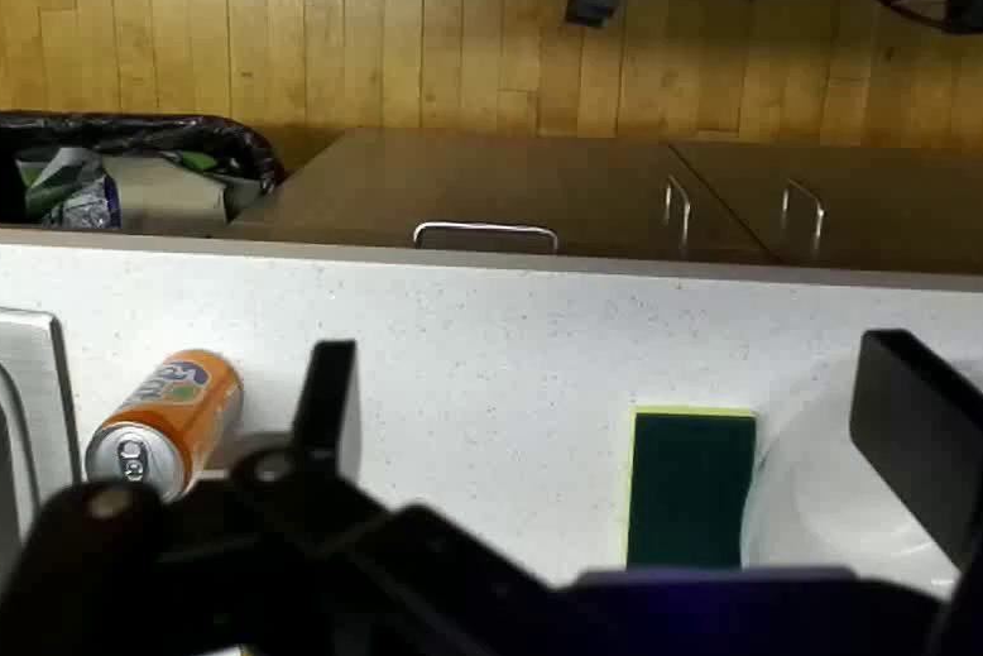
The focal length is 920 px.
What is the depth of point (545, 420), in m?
0.57
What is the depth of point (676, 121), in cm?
137.5
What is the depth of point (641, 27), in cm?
133.9
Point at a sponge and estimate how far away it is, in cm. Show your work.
Position in the image: (693, 441)
Opposite edges: (632, 484), (746, 492)
Size in the image = √((746 − 632)² + (492 − 484)²) = 114 px
Real size ≈ 6.9 cm
Distance = focal length × real size / size in the image = 920 × 6.9 / 114 = 55.7 cm
